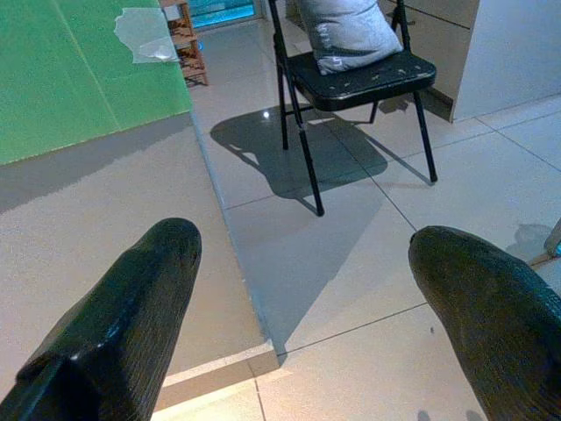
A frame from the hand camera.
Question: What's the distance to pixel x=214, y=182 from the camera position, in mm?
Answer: 432

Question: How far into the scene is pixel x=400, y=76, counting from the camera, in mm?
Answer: 912

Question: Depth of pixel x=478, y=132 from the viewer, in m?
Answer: 1.250

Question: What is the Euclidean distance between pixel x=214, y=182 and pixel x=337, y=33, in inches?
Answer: 26.9

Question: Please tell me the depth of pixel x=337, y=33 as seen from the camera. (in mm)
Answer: 921

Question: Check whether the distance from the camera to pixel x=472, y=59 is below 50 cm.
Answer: no

